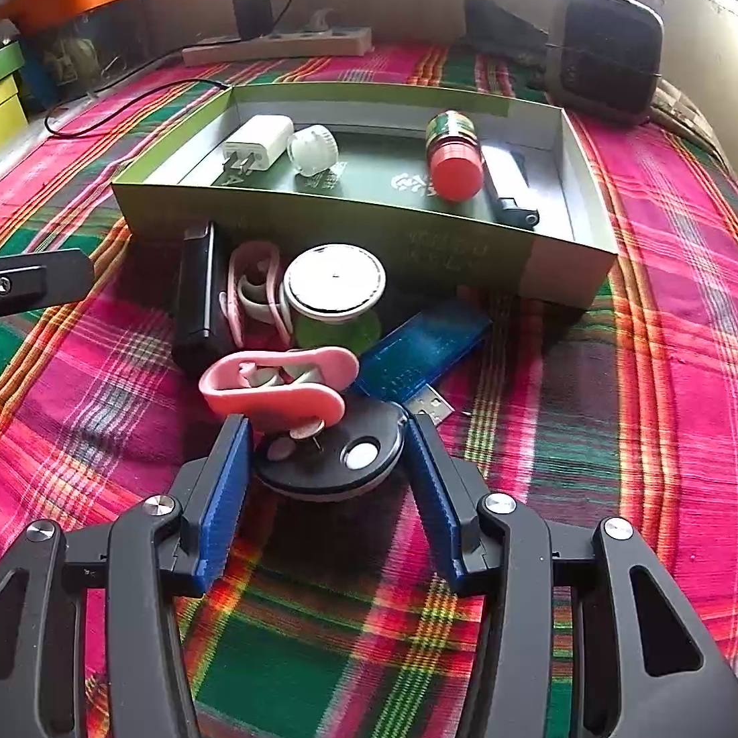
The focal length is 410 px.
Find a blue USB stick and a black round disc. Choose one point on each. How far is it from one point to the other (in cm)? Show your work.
Blue USB stick: at (418, 351), depth ≈ 13.7 cm
Black round disc: at (337, 462), depth ≈ 10.7 cm
Gap in the image plane ≈ 4.0 cm
Depth gap = 13.7 - 10.7 = 3.0 cm
Distance = √(gap in the image plane² + depth gap²) = √(4.0² + 3.0²) = 5.0 cm
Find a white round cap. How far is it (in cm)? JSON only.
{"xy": [313, 149], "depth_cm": 21.5}
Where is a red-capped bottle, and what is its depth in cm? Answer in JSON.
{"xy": [452, 157], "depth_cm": 18.5}
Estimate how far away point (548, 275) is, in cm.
15.1
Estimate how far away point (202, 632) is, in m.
0.093
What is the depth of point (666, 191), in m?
0.219
